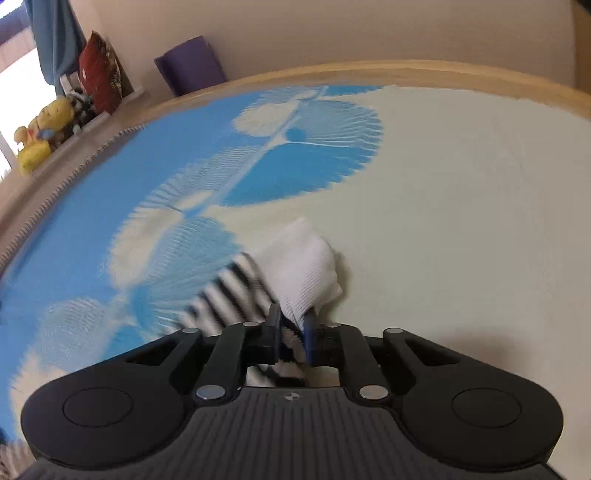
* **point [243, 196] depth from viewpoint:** 33 centimetres
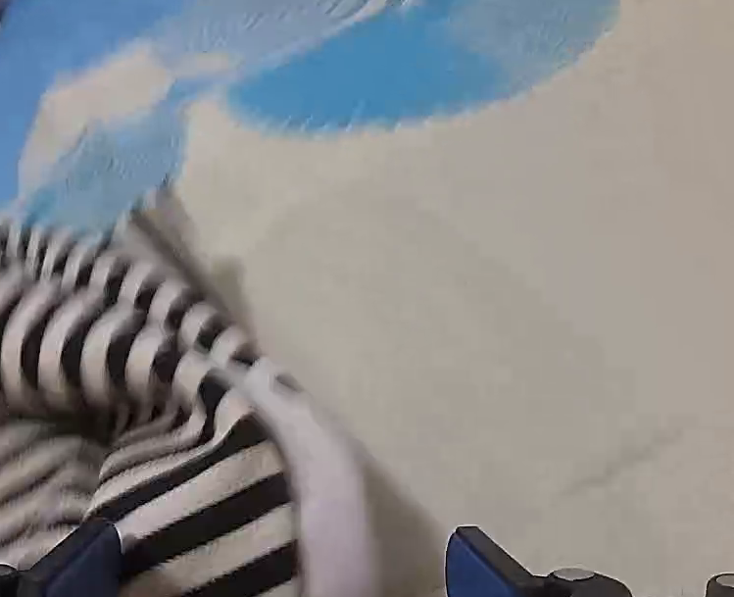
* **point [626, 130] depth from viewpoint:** 33 centimetres
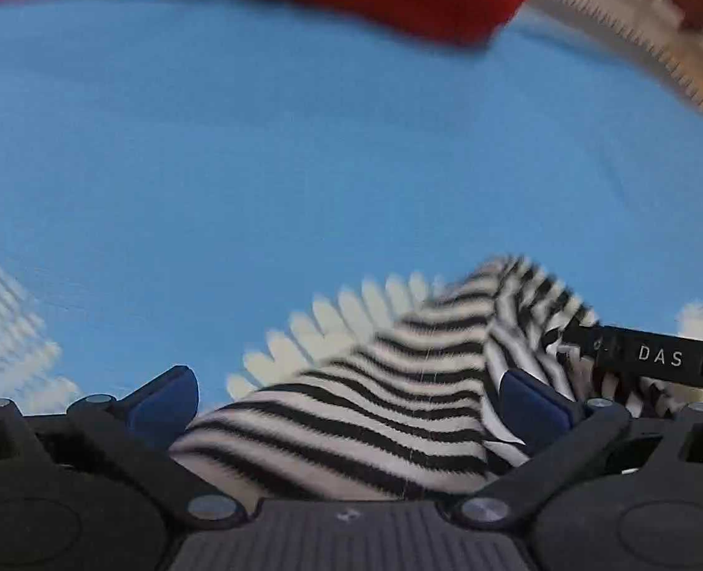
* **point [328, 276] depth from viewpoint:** 23 centimetres
